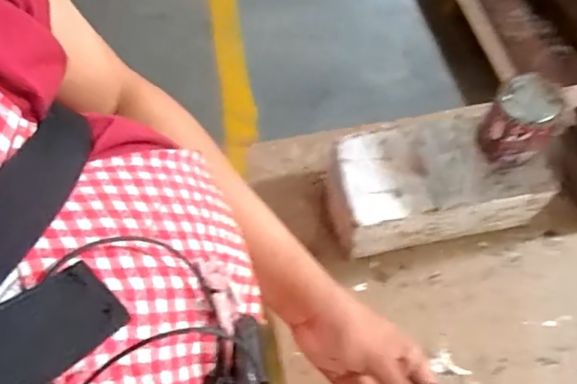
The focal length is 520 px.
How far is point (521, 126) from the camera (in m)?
0.496
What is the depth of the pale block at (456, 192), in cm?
58.5
